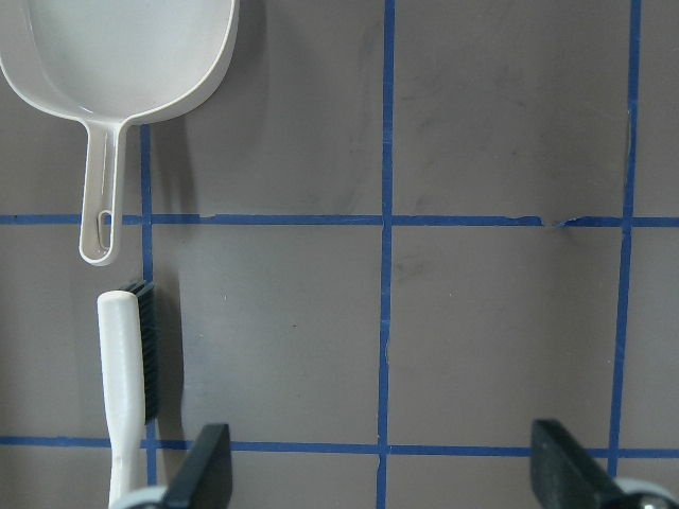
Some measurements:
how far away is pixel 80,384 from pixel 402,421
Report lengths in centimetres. 34.1 cm
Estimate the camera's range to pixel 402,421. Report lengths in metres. 0.509 m
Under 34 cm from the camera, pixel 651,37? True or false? False
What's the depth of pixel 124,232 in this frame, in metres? 0.501 m
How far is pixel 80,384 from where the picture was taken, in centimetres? 51.6 cm
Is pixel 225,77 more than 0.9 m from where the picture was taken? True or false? False
